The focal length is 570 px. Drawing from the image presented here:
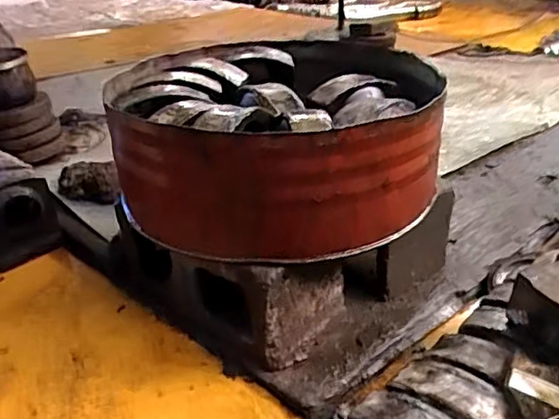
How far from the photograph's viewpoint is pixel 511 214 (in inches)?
51.62

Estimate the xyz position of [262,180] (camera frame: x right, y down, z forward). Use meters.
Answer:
(-0.023, -0.040, 0.791)

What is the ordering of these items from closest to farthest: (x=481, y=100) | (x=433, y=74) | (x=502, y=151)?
(x=433, y=74) < (x=502, y=151) < (x=481, y=100)

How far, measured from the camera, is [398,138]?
79.0 centimetres

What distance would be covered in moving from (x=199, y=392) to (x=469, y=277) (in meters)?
0.545

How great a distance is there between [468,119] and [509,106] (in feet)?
0.541

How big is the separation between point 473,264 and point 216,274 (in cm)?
53.1

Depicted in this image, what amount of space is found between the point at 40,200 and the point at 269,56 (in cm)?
61.9

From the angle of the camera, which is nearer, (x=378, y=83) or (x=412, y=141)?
(x=412, y=141)

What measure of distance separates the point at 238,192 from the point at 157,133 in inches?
5.56

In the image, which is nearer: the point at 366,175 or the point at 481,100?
the point at 366,175

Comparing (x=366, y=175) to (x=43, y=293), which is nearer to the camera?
(x=366, y=175)

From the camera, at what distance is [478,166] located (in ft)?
5.033

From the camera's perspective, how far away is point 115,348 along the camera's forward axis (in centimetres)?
101.7

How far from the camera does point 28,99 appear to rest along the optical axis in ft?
6.346

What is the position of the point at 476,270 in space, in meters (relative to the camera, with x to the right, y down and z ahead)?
(0.386, 0.119, 1.107)

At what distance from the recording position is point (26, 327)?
1.105m

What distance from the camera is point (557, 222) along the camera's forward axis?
122.9 centimetres

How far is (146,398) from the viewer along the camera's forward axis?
0.905m

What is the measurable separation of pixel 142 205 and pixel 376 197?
1.327 feet

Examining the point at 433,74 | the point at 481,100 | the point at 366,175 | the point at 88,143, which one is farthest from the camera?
the point at 88,143

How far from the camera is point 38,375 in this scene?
0.996 metres

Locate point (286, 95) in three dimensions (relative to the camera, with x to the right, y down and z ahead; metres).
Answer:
(0.012, -0.188, 0.956)
